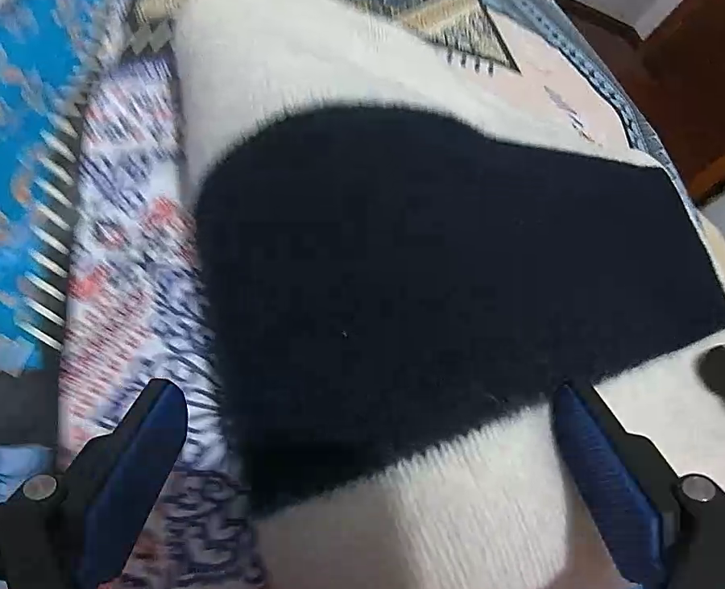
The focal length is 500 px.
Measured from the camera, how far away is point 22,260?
158mm

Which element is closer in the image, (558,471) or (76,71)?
(558,471)

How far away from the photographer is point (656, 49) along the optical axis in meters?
1.770

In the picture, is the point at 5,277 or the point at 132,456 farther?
the point at 5,277

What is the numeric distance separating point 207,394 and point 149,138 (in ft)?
0.367

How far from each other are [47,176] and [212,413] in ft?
0.400

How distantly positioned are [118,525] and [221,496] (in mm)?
60

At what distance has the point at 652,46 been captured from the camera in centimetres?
179.1

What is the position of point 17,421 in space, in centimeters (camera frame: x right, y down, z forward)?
(-11.9, 4.7, 13.7)

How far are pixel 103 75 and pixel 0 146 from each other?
0.059m

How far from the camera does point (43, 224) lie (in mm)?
165

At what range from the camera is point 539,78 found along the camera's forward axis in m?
0.294

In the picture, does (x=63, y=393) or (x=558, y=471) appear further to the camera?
(x=63, y=393)

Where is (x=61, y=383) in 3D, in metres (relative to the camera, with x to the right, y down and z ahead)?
(-0.103, 0.032, 0.146)

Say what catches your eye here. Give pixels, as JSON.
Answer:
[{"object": "wide navy band", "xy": [432, 296]}]

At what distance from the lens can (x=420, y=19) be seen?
10.24 inches

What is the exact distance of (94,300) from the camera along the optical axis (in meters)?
0.160

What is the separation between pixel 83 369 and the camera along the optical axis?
0.148 m
